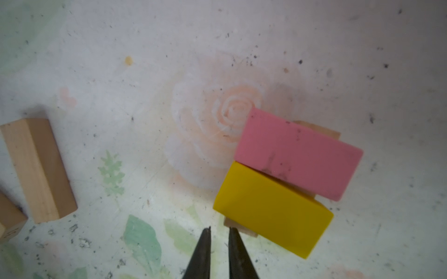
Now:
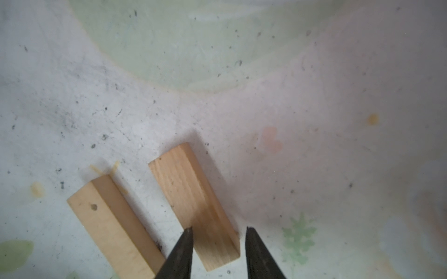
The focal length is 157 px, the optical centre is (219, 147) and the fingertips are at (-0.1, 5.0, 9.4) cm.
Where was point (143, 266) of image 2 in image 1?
out of view
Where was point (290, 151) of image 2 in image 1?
[82, 102]
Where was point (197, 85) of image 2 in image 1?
[4, 68]
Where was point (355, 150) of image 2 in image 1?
[125, 89]
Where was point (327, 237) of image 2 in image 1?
[131, 166]
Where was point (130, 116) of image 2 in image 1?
out of view
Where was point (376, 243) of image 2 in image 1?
[166, 161]
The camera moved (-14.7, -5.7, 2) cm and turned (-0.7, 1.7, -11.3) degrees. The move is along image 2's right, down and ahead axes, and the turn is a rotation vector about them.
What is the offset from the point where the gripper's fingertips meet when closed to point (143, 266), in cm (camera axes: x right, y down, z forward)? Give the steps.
In image 1: out of view, so can't triangulate
Depth by eye ≈ 10.4 cm
Right of the camera ≈ -5.0 cm
Down from the camera ≈ 7.4 cm
From the fingertips = (right, down, depth) − fingertips = (-5.0, 7.4, 10.4) − (-0.1, 5.0, 9.4) = (-4.9, 2.4, 1.0) cm
Between the fingers? no
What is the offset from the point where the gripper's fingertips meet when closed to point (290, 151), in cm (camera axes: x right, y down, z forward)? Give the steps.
In image 1: (82, 102)
Lens distortion: small
With the camera's turn undone = (82, 102) rotated by (0.7, -1.7, 11.3) degrees = (85, 71)
Disparity in x = 85 − 290 = -205 px
Pixels from centre = 85 − 219 = -134 px
Depth = (focal length × move right − pixels from centre × move ahead) ÷ disparity = (157 × (-14.7) − (-134) × 2) ÷ (-205) = (-2307.9 − (-268)) ÷ (-205) = -2039.9 ÷ (-205) = 10.0 cm
Right of the camera = (x − centre x) × depth ÷ focal length = (290 − 219) × 10.0 ÷ 157 = 4.5 cm
Down from the camera = (y − centre y) × depth ÷ focal length = (151 − 147) × 10.0 ÷ 157 = 0.3 cm
From the fingertips = (right, down, depth) − fingertips = (4.5, 0.3, 10.0) − (-0.1, 5.0, 9.4) = (4.6, -4.7, 0.6) cm
Between the fingers? no
